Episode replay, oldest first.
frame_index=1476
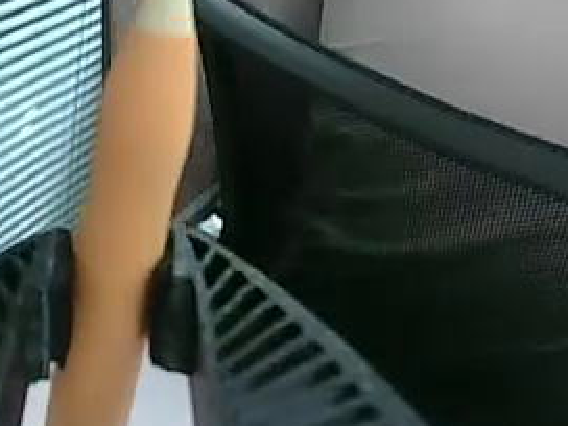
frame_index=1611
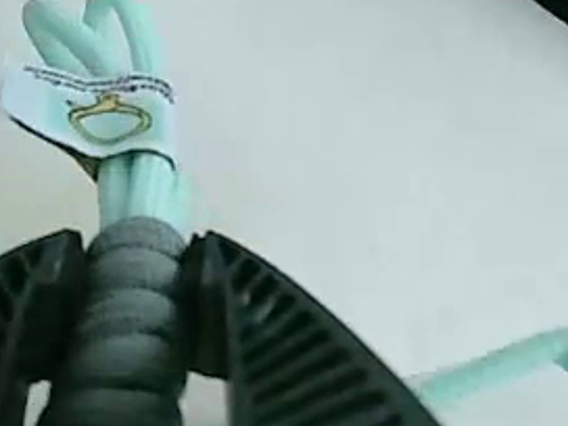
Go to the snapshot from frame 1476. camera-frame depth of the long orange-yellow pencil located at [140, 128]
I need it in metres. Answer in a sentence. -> Its depth is about 0.123m.
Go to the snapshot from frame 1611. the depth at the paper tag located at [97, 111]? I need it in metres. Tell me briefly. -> Approximately 0.151m.
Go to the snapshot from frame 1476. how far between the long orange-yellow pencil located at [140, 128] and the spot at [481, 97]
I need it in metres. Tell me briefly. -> About 0.495m, straight-line.
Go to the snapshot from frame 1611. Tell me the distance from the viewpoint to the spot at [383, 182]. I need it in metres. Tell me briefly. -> 0.431m from the camera.
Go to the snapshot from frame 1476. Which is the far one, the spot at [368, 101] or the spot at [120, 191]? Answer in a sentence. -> The more distant is the spot at [368, 101].
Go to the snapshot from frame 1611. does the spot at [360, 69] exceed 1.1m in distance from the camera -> no
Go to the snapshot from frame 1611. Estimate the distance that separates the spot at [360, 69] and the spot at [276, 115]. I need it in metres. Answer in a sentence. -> The distance is about 0.051m.
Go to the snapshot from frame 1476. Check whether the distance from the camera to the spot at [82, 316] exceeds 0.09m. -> yes
